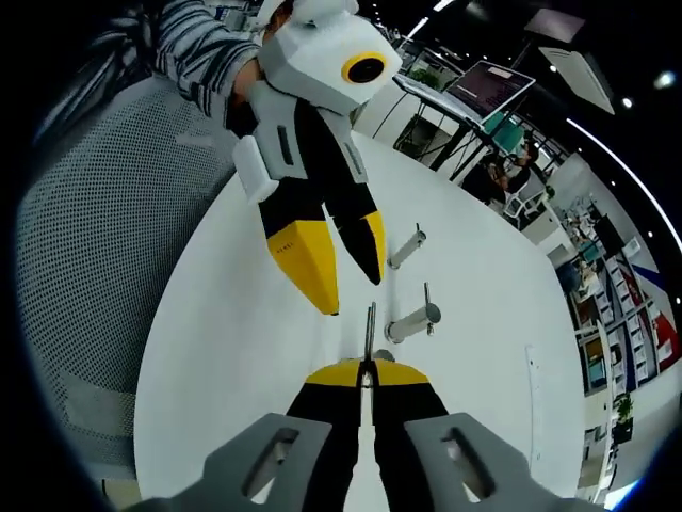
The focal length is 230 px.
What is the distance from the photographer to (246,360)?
160 mm

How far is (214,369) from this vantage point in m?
0.143

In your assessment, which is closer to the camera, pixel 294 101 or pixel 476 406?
pixel 294 101

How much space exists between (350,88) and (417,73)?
130.69 inches

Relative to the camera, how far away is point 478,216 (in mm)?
526

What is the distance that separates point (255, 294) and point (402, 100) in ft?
6.679

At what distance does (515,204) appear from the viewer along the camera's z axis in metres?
1.982

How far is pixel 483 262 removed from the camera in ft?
1.332

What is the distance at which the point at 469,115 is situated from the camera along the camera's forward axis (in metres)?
0.463

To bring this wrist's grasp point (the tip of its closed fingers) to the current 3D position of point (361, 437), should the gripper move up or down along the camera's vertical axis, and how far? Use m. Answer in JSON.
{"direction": "down", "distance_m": 0.098}

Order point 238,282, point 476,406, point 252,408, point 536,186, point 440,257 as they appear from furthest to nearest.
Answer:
point 536,186
point 440,257
point 476,406
point 238,282
point 252,408

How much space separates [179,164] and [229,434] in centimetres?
27.2

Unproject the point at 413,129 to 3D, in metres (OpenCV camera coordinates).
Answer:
(0.627, -1.398, 2.063)

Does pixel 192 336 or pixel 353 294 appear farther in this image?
pixel 353 294

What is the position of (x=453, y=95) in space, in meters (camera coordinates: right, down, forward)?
(0.346, -0.583, 0.583)

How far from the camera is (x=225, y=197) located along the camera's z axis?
23.3 centimetres

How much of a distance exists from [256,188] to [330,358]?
6.33 inches

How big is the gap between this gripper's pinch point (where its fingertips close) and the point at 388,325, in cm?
11.4

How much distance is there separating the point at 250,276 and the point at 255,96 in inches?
6.34

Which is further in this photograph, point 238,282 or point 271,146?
point 238,282

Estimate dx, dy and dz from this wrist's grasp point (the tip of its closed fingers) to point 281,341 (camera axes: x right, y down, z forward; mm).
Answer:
(-69, 10, 57)

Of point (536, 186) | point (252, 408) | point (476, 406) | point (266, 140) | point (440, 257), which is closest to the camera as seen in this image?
point (266, 140)

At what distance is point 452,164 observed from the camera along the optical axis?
6.015ft

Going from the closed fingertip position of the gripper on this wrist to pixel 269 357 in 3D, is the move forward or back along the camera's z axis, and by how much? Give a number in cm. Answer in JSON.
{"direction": "forward", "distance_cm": 4.4}

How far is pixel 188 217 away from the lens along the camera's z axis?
0.212 m

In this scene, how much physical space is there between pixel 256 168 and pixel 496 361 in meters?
0.384

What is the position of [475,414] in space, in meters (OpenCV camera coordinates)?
(0.159, 0.202, 0.214)
